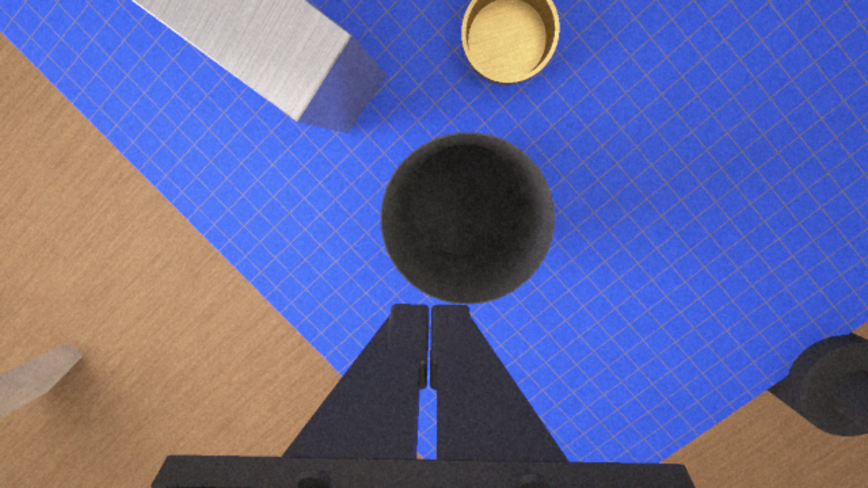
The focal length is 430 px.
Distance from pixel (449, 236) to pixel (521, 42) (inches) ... 6.8 inches
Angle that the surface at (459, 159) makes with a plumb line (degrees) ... 90°
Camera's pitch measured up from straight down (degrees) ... 12°
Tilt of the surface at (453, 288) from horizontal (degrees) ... 90°
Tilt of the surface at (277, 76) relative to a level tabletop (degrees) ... 0°
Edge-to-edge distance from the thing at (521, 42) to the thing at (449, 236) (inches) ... 1.9 inches
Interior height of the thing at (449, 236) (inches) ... 5.2 inches
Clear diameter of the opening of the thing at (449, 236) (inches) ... 4.0 inches
